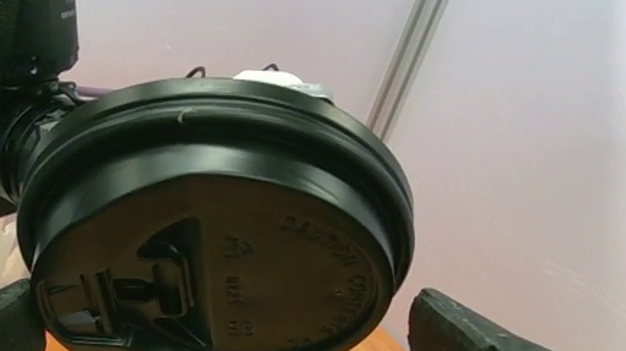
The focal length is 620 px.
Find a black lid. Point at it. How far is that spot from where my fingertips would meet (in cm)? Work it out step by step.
Where the fingertips would meet: at (226, 297), depth: about 14.9 cm
Black lid: at (217, 195), depth: about 11.0 cm
Forward = object depth - fingertip depth = 11.0 - 14.9 = -3.9 cm
Right of the fingertips: about 0.0 cm
Down from the fingertips: about -2.3 cm
Distance = sqrt(forward^2 + right^2 + down^2) = sqrt((-3.9)^2 + 0.0^2 + (-2.3)^2) = 4.5 cm
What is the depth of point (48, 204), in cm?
12.0
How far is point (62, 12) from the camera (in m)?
0.265
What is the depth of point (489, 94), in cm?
79.2
